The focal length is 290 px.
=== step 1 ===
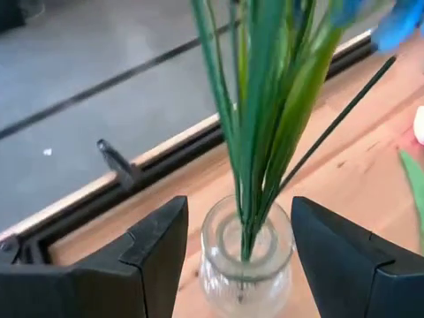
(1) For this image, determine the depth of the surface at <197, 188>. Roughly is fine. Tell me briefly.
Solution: The depth of the surface at <197, 188> is 33 cm.
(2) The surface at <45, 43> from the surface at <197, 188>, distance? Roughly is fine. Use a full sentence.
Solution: Measured point to point, the surface at <45, 43> and the surface at <197, 188> are 241 cm apart.
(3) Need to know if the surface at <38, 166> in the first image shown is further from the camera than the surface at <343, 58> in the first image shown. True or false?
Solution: true
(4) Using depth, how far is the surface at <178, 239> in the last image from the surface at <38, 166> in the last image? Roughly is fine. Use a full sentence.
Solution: The surface at <178, 239> in the last image and the surface at <38, 166> in the last image sit about 172 cm from each other.
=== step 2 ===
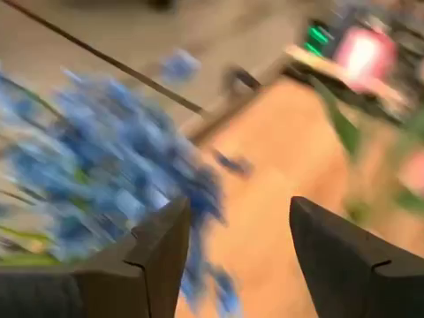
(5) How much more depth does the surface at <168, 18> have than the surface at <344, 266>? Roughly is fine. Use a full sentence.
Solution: The surface at <168, 18> is farther from the camera than the surface at <344, 266> by 310 cm.
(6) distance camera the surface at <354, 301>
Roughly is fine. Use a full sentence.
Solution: The camera sees the surface at <354, 301> at a depth of 7 cm.
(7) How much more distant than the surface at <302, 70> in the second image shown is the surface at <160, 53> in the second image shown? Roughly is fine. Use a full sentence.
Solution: The extra depth of the surface at <160, 53> in the second image shown over the surface at <302, 70> in the second image shown is 182 cm.
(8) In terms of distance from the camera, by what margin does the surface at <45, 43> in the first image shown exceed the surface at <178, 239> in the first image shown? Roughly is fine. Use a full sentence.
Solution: Behind the surface at <178, 239> in the first image shown, at a greater camera distance, sits the surface at <45, 43> in the first image shown, by 210 cm.
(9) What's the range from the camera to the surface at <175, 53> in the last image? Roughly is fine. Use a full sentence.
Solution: The distance from the camera to the surface at <175, 53> in the last image is 267 cm.
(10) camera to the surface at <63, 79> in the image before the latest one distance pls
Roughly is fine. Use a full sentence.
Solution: The distance from the camera to the surface at <63, 79> in the image before the latest one comes out to 191 cm.
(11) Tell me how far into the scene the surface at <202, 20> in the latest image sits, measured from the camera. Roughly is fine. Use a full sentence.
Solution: From the look of it, the surface at <202, 20> in the latest image is 319 cm from the camera.
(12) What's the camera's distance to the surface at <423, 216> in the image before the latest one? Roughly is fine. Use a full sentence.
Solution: In camera coordinates, the surface at <423, 216> in the image before the latest one has a depth of 28 cm.
